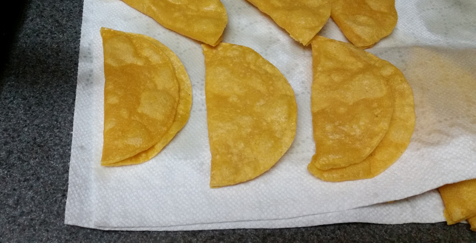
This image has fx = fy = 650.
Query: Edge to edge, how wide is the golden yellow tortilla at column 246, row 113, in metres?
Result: approx. 0.091 metres
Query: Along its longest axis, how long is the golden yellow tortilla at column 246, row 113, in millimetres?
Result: approx. 135 millimetres
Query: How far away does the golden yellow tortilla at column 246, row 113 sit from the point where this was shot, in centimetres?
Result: approx. 65.2 centimetres
